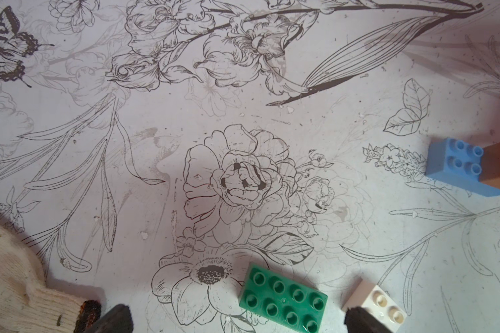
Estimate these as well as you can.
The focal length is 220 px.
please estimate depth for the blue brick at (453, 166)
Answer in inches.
7.6 inches

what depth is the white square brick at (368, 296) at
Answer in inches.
6.9 inches

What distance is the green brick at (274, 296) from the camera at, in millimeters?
173 millimeters

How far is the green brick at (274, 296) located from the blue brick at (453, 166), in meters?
0.187 meters

